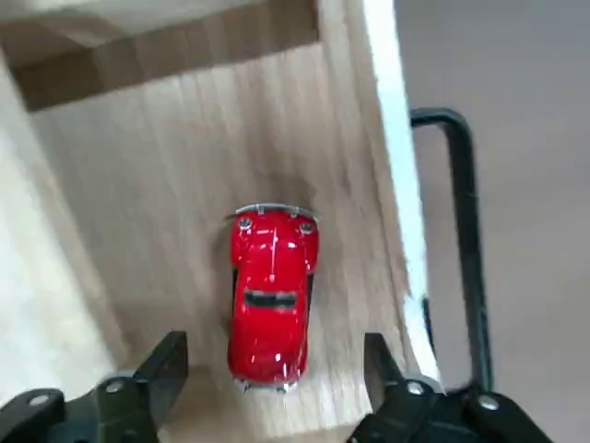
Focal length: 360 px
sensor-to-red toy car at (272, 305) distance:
16 cm
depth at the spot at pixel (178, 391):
14 cm
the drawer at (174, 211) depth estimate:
19 cm
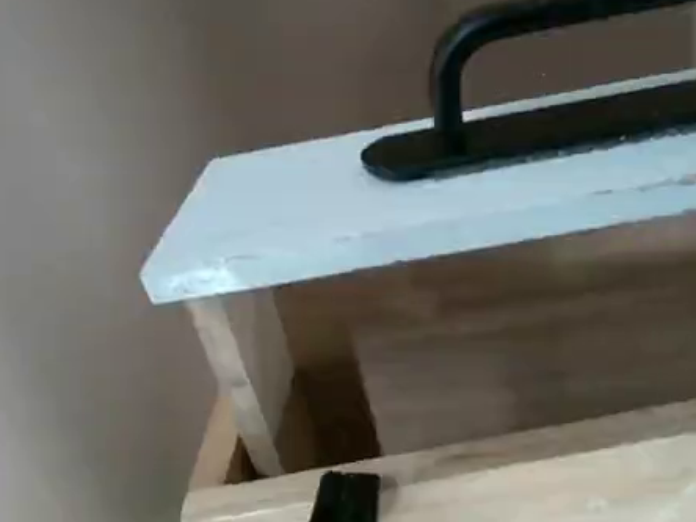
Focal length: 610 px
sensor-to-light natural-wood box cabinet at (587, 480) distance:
15 cm
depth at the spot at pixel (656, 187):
11 cm
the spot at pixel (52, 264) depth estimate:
36 cm
